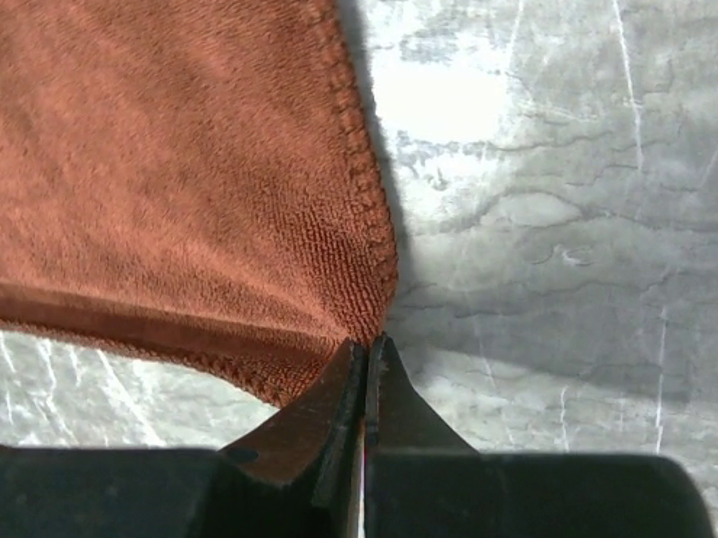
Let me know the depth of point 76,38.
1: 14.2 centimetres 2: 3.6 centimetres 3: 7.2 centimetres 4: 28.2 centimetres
1
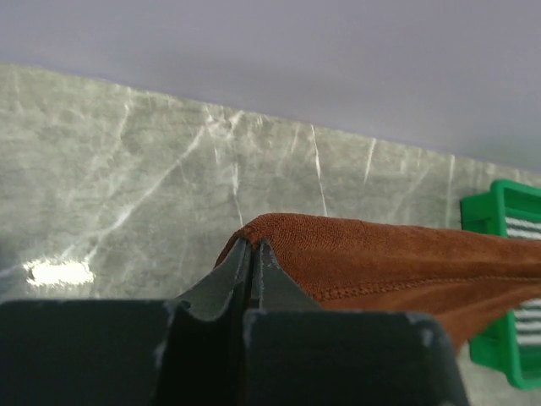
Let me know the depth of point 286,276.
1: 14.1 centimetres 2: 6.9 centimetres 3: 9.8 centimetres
3
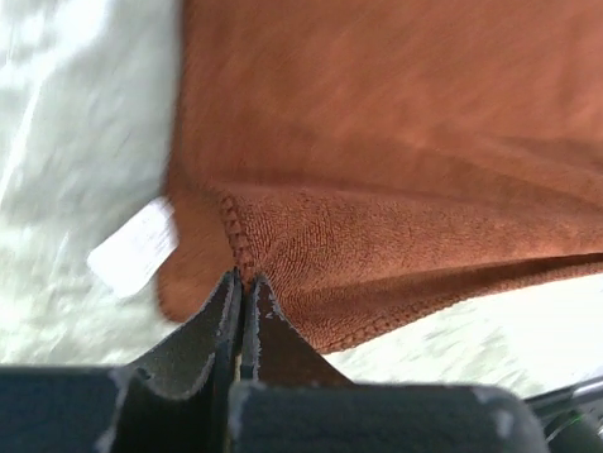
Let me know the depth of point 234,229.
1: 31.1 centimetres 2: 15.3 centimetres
2
